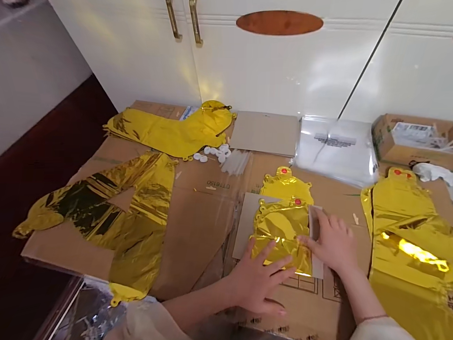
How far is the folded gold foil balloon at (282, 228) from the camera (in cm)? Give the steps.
Edge pixels: (290, 169), (289, 266)
True span ≈ 23.9 cm
Span in the image = √((290 − 289)² + (266 − 169)²) = 97 px
Focal length ≈ 210 px
Depth = focal length × true span / span in the image = 210 × 23.9 / 97 = 51.7 cm
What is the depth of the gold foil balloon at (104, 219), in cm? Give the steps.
Edge pixels: (13, 235), (176, 161)
True span ≈ 45.0 cm
Span in the image = √((176 − 13)² + (235 − 161)²) = 179 px
Depth = focal length × true span / span in the image = 210 × 45.0 / 179 = 52.8 cm
